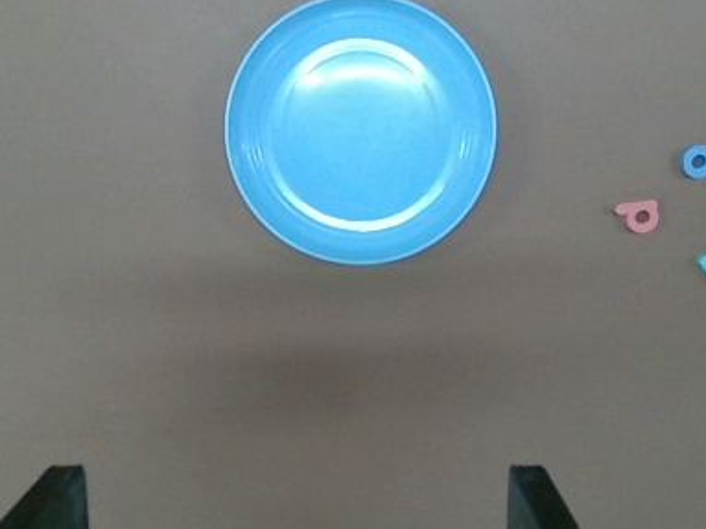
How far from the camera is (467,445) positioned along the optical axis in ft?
1.929

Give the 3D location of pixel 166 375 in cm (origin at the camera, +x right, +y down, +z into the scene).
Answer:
(-14.9, 8.8, 57.6)

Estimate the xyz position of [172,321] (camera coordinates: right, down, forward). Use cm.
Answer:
(-14.3, 4.5, 56.7)

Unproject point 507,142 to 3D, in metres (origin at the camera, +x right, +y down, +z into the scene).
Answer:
(0.118, -0.093, 0.540)

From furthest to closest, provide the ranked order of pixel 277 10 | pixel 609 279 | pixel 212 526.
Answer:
pixel 212 526, pixel 609 279, pixel 277 10

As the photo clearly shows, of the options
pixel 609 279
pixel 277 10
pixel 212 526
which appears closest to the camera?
pixel 277 10

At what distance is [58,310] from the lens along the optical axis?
565mm

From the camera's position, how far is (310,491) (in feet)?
1.953

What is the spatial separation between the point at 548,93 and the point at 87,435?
0.454 metres

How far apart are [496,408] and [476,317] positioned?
77 mm

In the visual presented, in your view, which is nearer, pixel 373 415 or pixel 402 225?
pixel 402 225

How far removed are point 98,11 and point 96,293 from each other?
0.217 meters

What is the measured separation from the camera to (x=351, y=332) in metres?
0.569

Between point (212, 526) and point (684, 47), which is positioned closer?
point (684, 47)

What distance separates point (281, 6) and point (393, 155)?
0.139 meters

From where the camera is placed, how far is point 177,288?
562 mm

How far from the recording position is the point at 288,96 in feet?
1.723

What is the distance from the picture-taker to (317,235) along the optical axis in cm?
53.9

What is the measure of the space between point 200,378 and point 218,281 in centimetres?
8.1

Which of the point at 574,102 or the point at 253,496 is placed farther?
the point at 253,496

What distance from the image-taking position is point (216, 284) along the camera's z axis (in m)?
0.561

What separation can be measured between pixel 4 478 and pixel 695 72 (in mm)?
634

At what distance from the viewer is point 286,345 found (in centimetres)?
57.1
